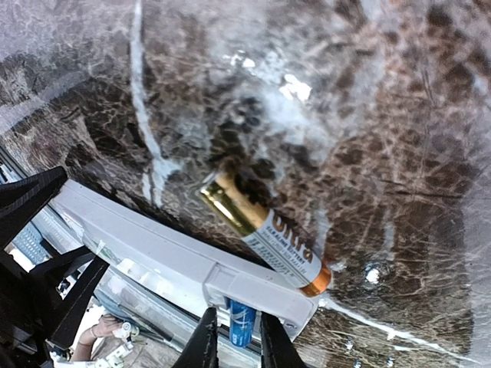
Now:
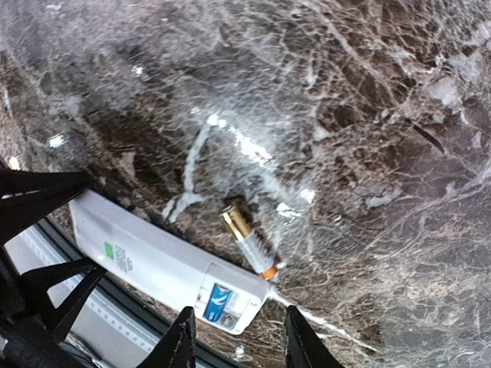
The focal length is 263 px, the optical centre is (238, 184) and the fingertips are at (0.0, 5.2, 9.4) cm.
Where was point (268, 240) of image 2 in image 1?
[306, 227]
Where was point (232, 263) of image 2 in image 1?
[255, 263]
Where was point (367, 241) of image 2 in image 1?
out of view
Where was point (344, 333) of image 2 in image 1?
[436, 347]
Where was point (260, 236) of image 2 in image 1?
[289, 222]
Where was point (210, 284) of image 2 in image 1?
[218, 296]
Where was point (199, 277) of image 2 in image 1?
[197, 286]
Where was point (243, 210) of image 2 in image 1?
[246, 176]
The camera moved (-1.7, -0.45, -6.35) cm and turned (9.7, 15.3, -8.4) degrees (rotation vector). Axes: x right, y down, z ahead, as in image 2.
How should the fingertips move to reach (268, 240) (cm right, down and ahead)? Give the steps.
In image 1: (306, 227)
Lens distortion: small
Corrected for the turn = (306, 227) rotated by (-9.7, -15.3, 8.4) degrees = (225, 277)
Shift in x = 225 - 268 = -43 px
Pixels from centre = 225 - 238 = -13 px
Depth = (focal length * move right - pixels from centre * move ahead) / shift = (263 * (-1.7) - (-13) * (-6.35)) / (-43) = (-447.1 - 82.55) / (-43) = -529.65 / (-43) = 12.3 cm
Right of the camera = (x - centre x) * depth / focal length = (268 - 238) * 12.3 / 263 = 1.4 cm
Down from the camera = (y - centre y) * depth / focal length = (240 - 184) * 12.3 / 263 = 2.6 cm
Offset = (right, down, depth) - fingertips = (1.4, 2.6, 12.3) - (0.0, 5.2, 9.4) = (1.4, -2.6, 2.9) cm
Between the fingers? no
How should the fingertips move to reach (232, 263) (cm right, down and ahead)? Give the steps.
In image 1: (255, 263)
Lens distortion: small
Corrected for the turn = (255, 263) rotated by (-9.7, -15.3, 8.4) degrees = (166, 314)
Shift in x = 166 - 232 = -66 px
Pixels from centre = 166 - 238 = -72 px
Depth = (focal length * move right - pixels from centre * move ahead) / shift = (263 * (-1.7) - (-72) * (-6.35)) / (-66) = (-447.1 - 457.2) / (-66) = -904.3 / (-66) = 13.7 cm
Right of the camera = (x - centre x) * depth / focal length = (232 - 238) * 13.7 / 263 = -0.3 cm
Down from the camera = (y - centre y) * depth / focal length = (263 - 184) * 13.7 / 263 = 4.1 cm
Offset = (right, down, depth) - fingertips = (-0.3, 4.1, 13.7) - (0.0, 5.2, 9.4) = (-0.3, -1.1, 4.3) cm
Between the fingers? no
